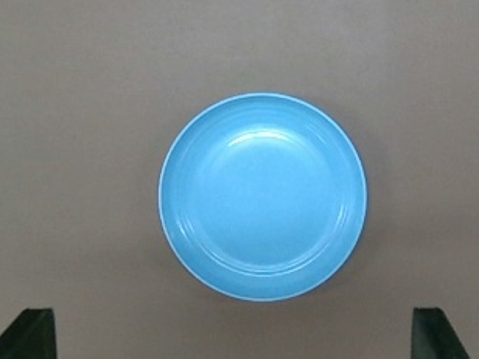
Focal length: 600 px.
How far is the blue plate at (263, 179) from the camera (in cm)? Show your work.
True span: about 19.8 cm
Edges: (159, 197), (366, 197)
Apparent span = 366 - 159 = 207 px
Distance from the camera = focal length * true span / apparent span = 600 * 19.8 / 207 = 57.4 cm
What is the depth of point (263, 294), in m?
0.572
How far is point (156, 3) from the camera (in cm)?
60.2
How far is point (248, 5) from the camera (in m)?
0.600
